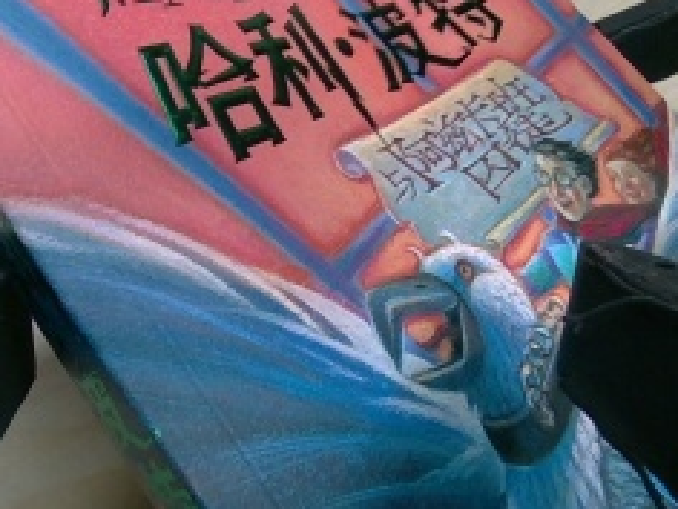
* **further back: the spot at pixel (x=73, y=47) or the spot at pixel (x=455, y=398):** the spot at pixel (x=455, y=398)
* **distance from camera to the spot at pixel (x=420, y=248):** 12.3 centimetres
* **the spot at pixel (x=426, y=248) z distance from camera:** 12.3 centimetres
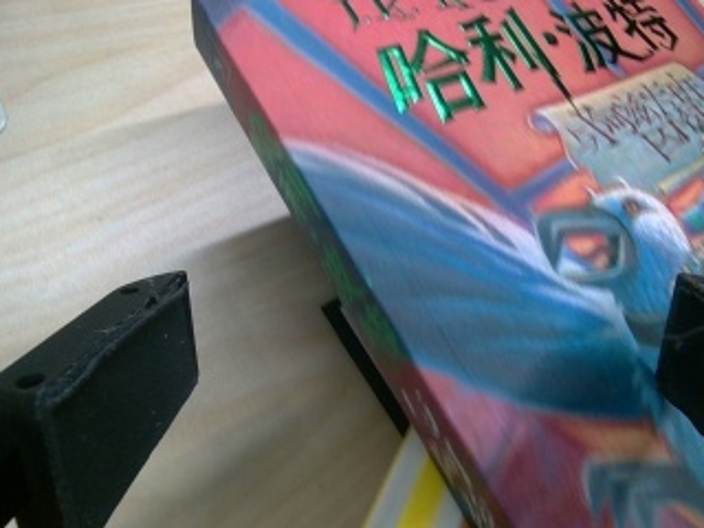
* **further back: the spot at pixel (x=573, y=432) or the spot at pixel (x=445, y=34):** the spot at pixel (x=445, y=34)
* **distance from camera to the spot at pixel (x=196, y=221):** 15.4 centimetres
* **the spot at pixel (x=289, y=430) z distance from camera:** 13.6 centimetres
